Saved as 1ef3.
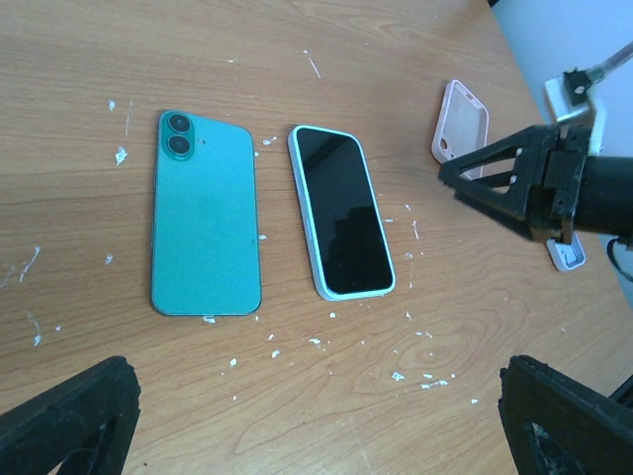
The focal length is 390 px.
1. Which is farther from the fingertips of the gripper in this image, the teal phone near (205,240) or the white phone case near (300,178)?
the white phone case
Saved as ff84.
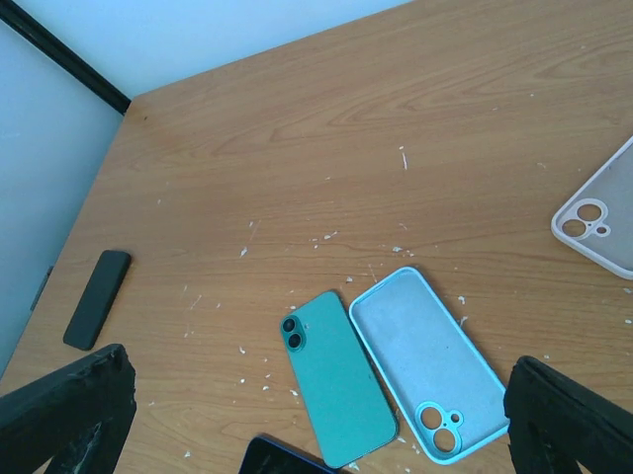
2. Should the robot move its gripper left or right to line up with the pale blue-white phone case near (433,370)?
right
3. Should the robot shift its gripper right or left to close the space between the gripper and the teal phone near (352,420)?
right
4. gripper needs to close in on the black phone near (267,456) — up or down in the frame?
down
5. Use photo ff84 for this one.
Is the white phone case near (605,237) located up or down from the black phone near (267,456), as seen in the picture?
up
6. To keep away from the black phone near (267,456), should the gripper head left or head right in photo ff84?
right
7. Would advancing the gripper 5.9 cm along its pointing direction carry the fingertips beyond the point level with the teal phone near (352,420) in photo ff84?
no
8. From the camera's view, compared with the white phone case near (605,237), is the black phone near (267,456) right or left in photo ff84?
left
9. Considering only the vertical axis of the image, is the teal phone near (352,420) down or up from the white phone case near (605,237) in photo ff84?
down
